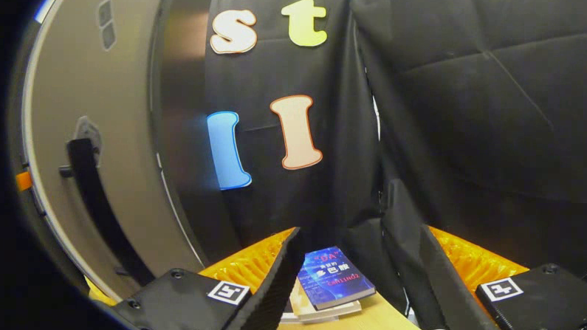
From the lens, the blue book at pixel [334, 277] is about 0.580 meters away.
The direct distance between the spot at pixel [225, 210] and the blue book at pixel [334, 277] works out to 0.353 meters.
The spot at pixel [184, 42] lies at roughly 0.366 meters from the camera.
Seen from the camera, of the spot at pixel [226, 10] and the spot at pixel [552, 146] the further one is the spot at pixel [226, 10].
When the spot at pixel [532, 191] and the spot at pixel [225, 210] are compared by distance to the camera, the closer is the spot at pixel [532, 191].
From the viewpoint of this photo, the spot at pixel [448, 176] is 0.569 meters away.
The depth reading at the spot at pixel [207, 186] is 0.501 meters.
